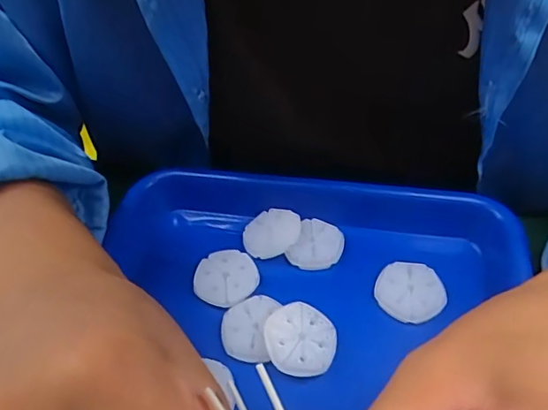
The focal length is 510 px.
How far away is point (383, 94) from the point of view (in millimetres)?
500

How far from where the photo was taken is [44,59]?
0.980 feet

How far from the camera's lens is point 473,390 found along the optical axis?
6.01 inches

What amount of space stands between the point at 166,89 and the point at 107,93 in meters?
0.04

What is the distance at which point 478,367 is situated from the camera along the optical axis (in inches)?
6.15

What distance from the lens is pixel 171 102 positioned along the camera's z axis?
1.111 ft

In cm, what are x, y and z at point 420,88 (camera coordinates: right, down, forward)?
(14.2, -11.3, 49.2)

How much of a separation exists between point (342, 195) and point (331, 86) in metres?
0.18

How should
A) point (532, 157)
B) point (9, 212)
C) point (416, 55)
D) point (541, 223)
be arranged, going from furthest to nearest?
point (416, 55)
point (541, 223)
point (532, 157)
point (9, 212)

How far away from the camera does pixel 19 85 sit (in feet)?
0.99

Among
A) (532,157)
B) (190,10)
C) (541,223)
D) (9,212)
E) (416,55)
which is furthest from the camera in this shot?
(416,55)

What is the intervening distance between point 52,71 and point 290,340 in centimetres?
21.0

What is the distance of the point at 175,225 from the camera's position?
0.35m

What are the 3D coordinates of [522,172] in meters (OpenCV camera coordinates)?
(0.152, -0.020, 0.309)

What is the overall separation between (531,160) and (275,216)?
0.516 feet

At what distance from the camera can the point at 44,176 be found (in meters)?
0.25

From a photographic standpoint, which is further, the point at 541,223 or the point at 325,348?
the point at 541,223

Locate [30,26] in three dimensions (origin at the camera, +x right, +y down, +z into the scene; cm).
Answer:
(-13.7, -10.1, 28.5)

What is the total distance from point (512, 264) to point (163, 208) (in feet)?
0.73

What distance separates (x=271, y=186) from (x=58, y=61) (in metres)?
0.16

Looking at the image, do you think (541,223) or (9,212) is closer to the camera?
(9,212)

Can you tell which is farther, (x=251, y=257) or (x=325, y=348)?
(x=251, y=257)

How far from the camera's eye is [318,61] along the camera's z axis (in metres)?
0.50
